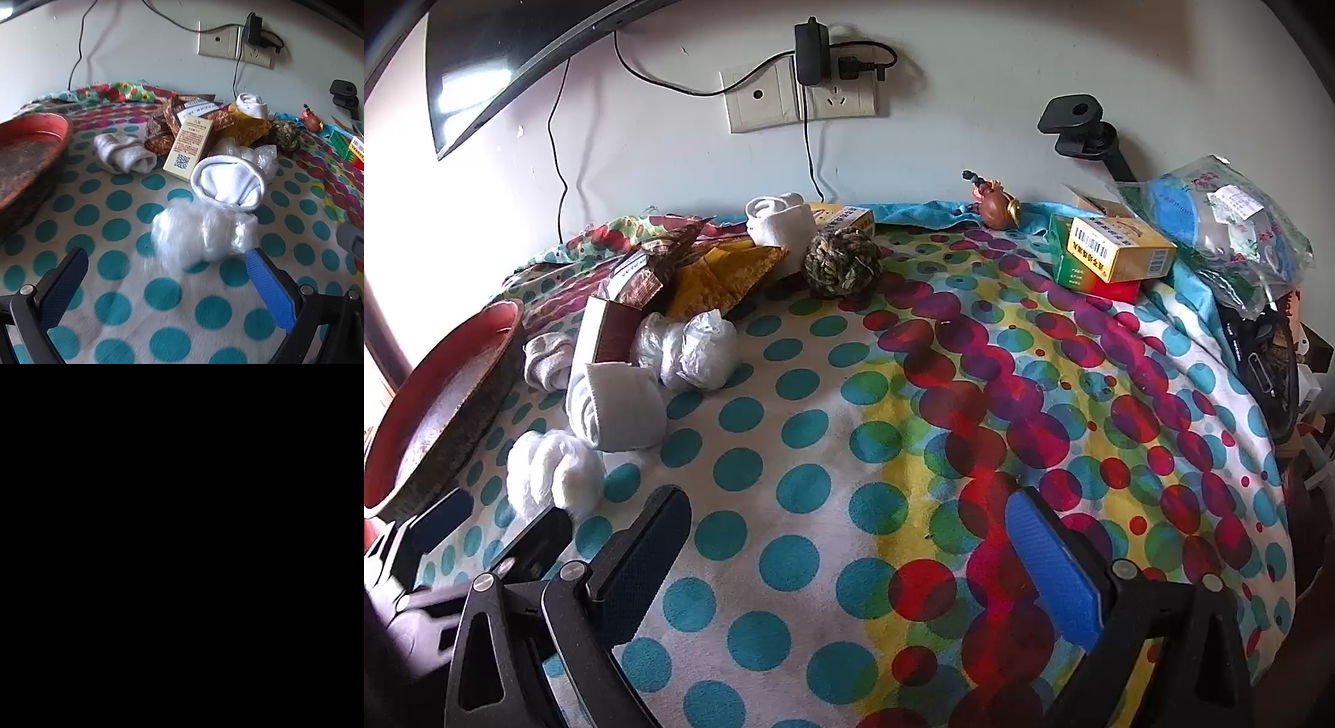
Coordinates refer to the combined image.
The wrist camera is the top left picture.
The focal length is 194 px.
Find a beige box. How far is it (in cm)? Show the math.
Position in the image: (188, 147)
Endpoints: (174, 140), (205, 154)
Apparent span = √((205 - 174)² + (154 - 140)²) = 34 px
True span ≈ 3.2 cm
Depth = focal length · true span / apparent span = 194 · 3.2 / 34 = 18.3 cm
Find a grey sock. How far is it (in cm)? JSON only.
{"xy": [123, 152], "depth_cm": 19.2}
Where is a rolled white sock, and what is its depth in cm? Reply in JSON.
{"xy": [227, 184], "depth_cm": 14.5}
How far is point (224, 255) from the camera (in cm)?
12.0
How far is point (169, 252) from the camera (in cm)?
11.9
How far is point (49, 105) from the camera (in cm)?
37.0
